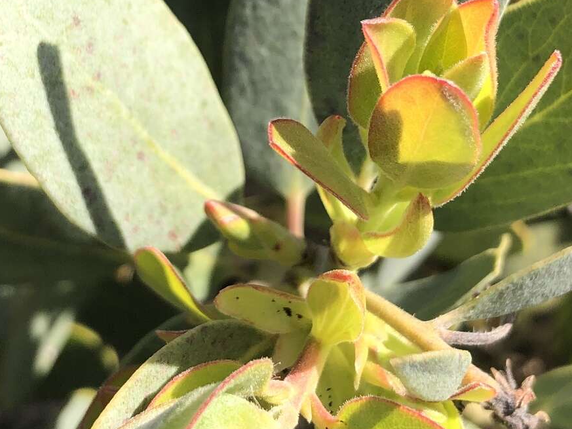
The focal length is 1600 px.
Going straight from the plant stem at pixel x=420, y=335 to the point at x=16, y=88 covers 4.2cm.
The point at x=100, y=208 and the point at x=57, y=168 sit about 0.8cm from each other.
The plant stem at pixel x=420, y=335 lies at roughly 14.1cm from the camera.
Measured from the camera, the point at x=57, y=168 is 14.4cm away.
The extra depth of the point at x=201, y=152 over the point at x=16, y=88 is 2.3cm.
